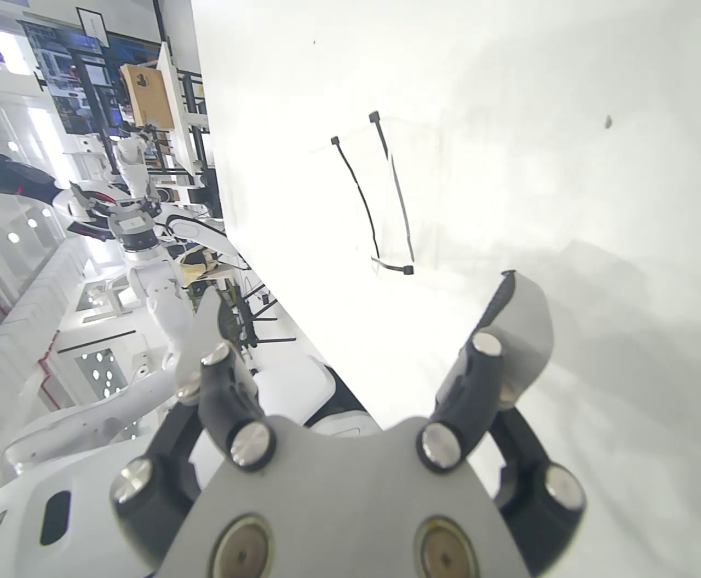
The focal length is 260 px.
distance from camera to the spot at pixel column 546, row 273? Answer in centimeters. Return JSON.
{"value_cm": 12.9}
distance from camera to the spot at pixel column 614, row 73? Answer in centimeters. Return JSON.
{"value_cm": 9.4}
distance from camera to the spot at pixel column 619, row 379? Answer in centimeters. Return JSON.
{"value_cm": 11.6}
